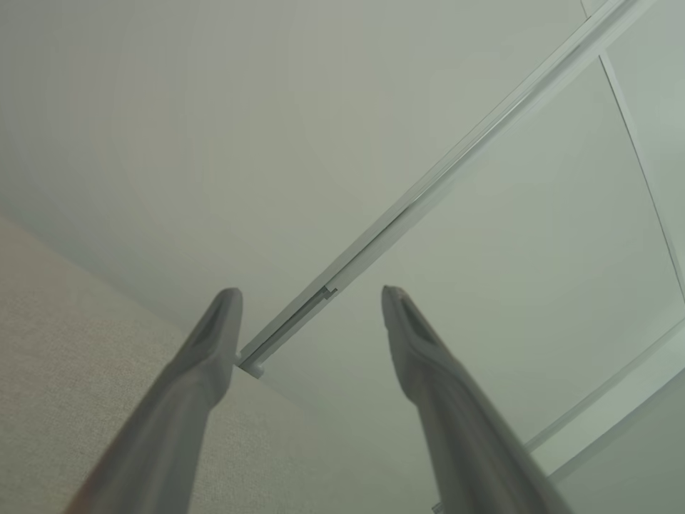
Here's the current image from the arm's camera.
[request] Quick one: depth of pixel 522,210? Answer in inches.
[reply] The camera is 33.4 inches from pixel 522,210.
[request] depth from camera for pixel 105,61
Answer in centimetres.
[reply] 50.5 centimetres, roughly.
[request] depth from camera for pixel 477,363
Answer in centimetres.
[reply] 100.0 centimetres.
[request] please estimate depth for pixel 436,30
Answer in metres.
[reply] Maybe 0.640 metres.
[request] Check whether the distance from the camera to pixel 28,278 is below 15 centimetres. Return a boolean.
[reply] False
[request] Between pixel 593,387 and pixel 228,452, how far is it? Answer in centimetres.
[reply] The distance is about 132.0 centimetres.
